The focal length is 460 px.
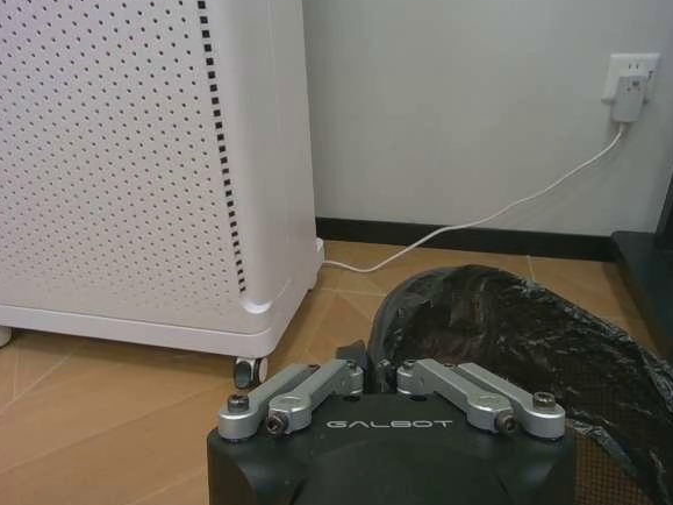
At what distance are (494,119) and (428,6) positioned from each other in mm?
260

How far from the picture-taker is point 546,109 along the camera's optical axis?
35.66 inches

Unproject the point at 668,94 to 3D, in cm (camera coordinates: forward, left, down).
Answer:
(83.7, -63.2, -30.0)

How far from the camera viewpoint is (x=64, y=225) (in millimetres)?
645

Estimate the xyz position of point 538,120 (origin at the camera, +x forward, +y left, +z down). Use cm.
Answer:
(91.8, -41.5, -27.0)

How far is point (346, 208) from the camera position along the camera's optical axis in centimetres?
112.5

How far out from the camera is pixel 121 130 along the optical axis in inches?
22.00

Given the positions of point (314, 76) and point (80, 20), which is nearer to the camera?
point (80, 20)

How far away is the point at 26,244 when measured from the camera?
680 mm

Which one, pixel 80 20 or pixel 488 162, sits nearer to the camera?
pixel 80 20

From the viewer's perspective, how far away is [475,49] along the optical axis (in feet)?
2.928

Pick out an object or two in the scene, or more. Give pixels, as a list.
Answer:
- crinkled bag liner [523, 336]
- white cable [502, 210]

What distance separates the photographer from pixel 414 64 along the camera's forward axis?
0.936 meters

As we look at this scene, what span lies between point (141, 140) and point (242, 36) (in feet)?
0.572

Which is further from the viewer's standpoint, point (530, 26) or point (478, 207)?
point (478, 207)

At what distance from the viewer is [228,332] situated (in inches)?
26.01

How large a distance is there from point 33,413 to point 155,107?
18.99 inches

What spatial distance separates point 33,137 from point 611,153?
3.295ft
